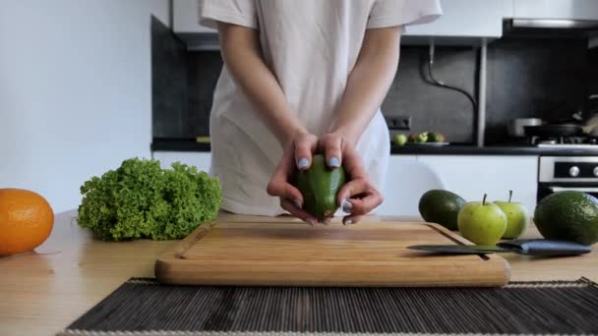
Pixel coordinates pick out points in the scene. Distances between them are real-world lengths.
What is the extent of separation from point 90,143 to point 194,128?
119 cm

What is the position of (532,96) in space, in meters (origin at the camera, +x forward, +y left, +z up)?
(2.89, -1.42, 0.43)

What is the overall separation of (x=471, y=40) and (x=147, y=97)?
1.75 meters

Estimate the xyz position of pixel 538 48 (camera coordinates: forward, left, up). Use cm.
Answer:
(287, -144, 72)

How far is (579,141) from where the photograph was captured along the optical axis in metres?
2.50

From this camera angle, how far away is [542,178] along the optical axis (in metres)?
2.21

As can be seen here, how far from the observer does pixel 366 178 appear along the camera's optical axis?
69 centimetres

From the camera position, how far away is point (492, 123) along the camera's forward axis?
2.89 meters

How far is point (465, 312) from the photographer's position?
1.43 ft

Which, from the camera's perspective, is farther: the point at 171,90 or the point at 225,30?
the point at 171,90

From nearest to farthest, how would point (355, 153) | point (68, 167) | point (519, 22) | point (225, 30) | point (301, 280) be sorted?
point (301, 280), point (355, 153), point (225, 30), point (68, 167), point (519, 22)

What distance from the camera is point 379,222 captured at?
0.80 metres

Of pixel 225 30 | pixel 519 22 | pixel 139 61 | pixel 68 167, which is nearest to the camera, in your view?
pixel 225 30

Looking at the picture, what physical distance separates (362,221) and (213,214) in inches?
10.1

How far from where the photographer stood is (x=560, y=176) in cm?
221

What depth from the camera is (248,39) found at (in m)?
1.08

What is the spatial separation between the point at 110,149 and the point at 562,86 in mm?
2583

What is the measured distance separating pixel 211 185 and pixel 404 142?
194 cm

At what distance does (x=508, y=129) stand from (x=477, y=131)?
0.59ft

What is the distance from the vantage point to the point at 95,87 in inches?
65.1

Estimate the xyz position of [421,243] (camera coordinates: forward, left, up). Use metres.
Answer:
(0.65, -0.17, -0.10)

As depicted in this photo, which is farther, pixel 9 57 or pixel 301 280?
pixel 9 57

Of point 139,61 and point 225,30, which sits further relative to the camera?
point 139,61
